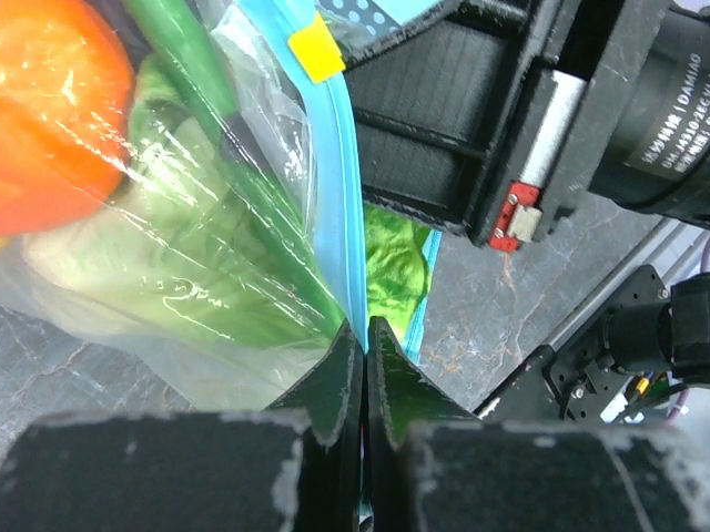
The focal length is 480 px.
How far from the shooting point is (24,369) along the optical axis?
0.277 metres

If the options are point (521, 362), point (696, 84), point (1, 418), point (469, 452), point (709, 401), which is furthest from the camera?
point (709, 401)

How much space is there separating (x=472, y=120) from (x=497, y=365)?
0.312 metres

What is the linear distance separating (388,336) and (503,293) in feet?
1.067

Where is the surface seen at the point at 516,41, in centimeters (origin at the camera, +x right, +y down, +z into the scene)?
(4.4, -6.0, 12.7)

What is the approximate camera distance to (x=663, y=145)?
129mm

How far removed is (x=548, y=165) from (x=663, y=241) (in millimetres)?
509

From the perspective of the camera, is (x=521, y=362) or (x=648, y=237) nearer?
(x=521, y=362)

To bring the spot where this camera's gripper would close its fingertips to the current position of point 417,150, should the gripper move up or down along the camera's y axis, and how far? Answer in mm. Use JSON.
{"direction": "up", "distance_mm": 54}

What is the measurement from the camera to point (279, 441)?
0.033 m

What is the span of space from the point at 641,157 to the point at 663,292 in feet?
1.481

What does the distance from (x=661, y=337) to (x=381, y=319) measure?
362mm

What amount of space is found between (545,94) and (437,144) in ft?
0.105

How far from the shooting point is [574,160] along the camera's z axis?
0.400 ft

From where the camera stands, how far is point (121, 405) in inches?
11.52

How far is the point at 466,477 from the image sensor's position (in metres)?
0.031

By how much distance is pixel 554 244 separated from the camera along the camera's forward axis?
46.2 centimetres

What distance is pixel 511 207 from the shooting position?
13.0 centimetres

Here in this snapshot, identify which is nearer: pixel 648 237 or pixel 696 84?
pixel 696 84

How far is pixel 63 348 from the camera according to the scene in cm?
28.6

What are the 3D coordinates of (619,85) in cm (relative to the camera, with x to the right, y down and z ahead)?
(6.5, -4.5, 11.5)

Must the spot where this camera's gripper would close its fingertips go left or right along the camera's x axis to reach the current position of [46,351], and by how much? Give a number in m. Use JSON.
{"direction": "left", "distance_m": 0.183}

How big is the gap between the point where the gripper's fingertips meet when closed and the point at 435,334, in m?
0.250

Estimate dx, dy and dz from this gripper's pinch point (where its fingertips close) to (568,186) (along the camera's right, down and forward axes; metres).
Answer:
(0.053, -0.040, -0.025)

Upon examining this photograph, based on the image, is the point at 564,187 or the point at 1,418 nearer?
the point at 564,187

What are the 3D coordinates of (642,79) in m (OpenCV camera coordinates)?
(0.076, -0.050, 0.123)

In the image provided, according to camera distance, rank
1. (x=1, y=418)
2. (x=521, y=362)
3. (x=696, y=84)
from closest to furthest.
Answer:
(x=696, y=84)
(x=1, y=418)
(x=521, y=362)
